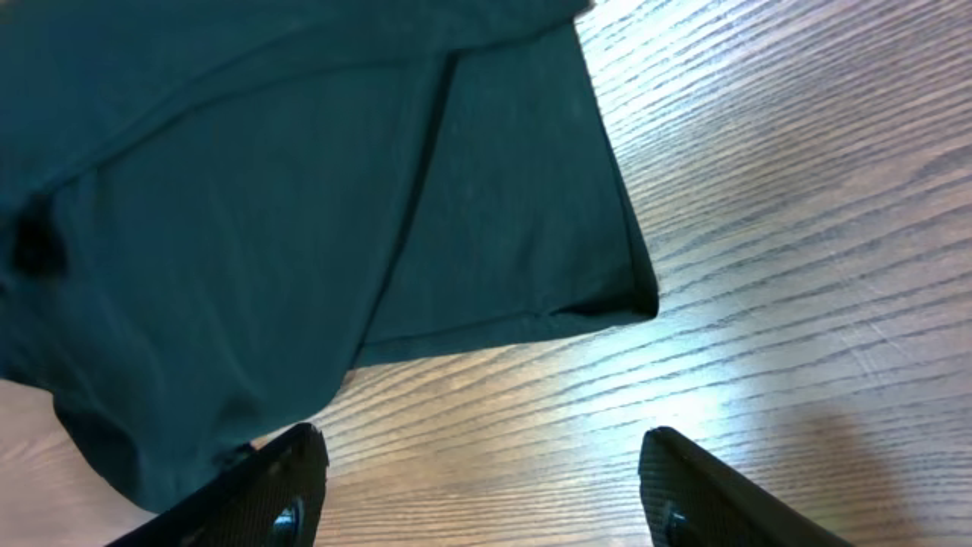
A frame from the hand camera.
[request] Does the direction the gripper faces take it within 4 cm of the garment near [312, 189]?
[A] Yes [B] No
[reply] B
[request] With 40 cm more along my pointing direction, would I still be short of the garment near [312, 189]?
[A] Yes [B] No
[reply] B
